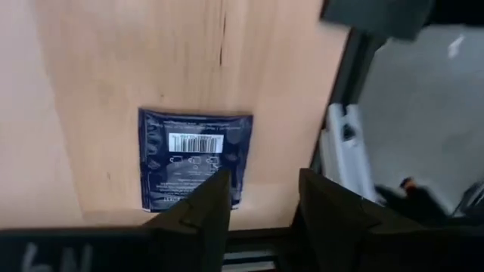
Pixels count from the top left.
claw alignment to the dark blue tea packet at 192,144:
left 0.042 m and up 0.000 m
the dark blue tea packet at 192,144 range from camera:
0.150 m
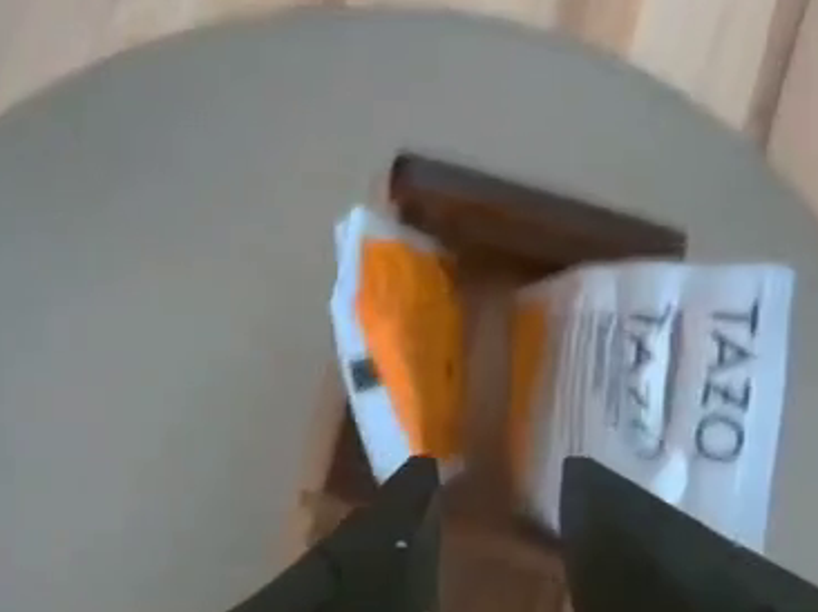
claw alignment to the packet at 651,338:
right 0.034 m and up 0.008 m
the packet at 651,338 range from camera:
0.150 m
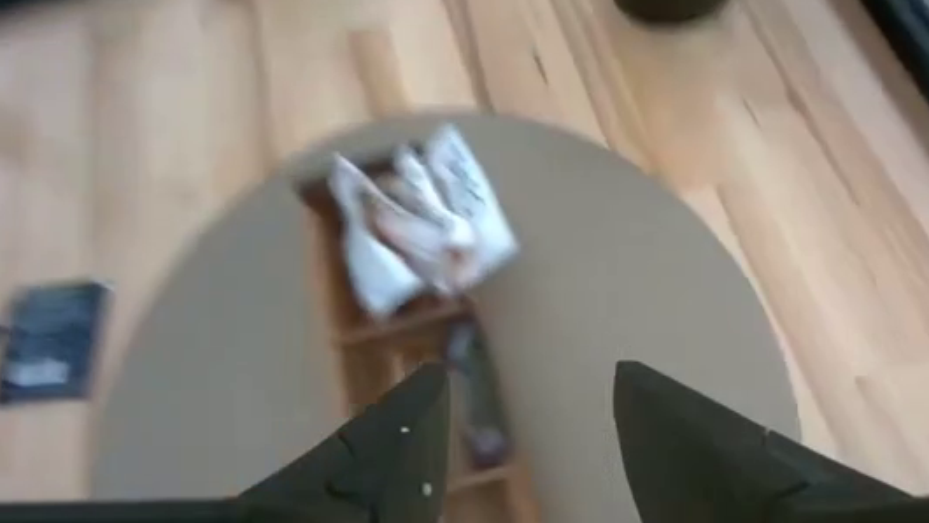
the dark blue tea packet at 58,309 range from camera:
0.355 m
